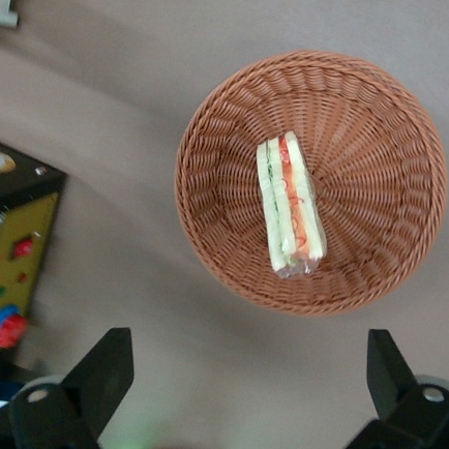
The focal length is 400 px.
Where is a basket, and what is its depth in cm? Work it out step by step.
Pixel: (384, 159)
Edge pixels: (175, 182), (446, 182)
Size in pixels = 446 - 175 = 271 px
Actual size ≈ 29.2 cm
Distance from the camera = focal length * actual size / size in pixels = 400 * 29.2 / 271 = 43.1 cm
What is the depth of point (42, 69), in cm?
47.8
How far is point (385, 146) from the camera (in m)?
0.46
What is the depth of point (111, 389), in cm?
13.0
